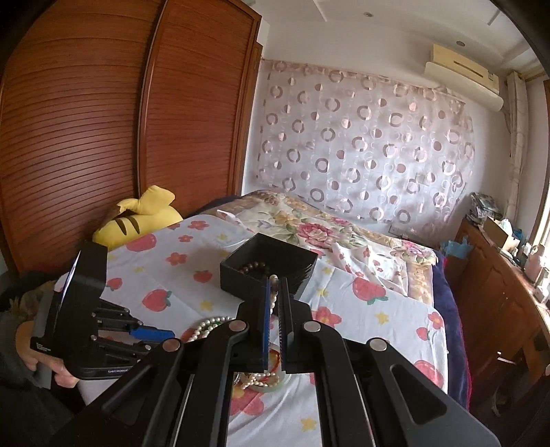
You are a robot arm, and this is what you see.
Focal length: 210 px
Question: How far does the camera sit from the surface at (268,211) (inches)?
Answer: about 51.1 inches

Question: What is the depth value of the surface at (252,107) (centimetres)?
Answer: about 209.8 centimetres

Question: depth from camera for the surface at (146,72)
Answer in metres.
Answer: about 0.569 metres

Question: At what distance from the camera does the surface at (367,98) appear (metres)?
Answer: about 1.563 metres

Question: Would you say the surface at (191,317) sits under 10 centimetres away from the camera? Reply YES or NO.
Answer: NO

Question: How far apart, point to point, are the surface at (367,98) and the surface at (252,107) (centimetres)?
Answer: about 125.2 centimetres

